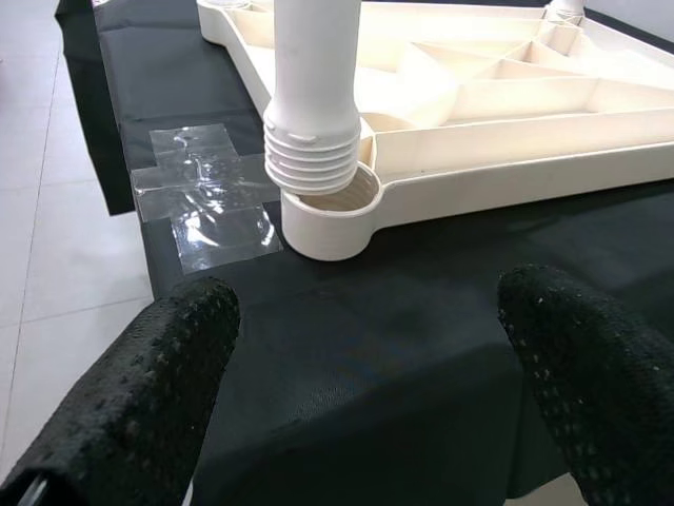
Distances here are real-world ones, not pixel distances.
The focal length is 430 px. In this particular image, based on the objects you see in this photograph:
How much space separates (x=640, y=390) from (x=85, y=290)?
1.166 meters

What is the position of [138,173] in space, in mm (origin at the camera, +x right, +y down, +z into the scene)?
(-121, -48, 257)

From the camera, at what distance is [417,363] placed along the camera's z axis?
176 millimetres

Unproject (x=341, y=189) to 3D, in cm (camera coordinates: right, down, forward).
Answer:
(0.1, -3.2, 21.6)

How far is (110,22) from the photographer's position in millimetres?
423

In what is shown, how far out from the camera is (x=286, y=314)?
7.45 inches

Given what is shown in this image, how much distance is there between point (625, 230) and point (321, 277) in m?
0.185

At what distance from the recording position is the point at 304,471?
6.10 inches

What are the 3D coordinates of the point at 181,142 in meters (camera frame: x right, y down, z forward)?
(-0.104, -0.073, 0.282)

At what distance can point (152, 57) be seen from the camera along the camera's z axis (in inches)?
14.72

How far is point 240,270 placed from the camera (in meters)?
0.206

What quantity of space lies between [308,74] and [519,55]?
0.372 meters

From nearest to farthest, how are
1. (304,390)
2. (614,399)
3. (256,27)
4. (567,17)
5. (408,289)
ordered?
1. (614,399)
2. (304,390)
3. (408,289)
4. (256,27)
5. (567,17)

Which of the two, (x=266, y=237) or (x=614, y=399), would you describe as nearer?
(x=614, y=399)

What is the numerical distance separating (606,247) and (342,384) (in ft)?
0.568

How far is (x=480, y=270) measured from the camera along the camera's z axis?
0.711ft

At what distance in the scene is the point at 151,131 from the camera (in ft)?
0.948

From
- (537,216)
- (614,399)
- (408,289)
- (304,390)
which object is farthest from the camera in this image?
(537,216)

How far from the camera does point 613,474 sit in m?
0.064

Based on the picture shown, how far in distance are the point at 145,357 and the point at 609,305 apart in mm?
77

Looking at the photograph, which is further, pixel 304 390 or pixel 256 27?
pixel 256 27

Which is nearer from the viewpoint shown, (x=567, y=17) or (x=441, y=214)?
(x=441, y=214)

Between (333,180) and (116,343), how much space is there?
13.7 centimetres
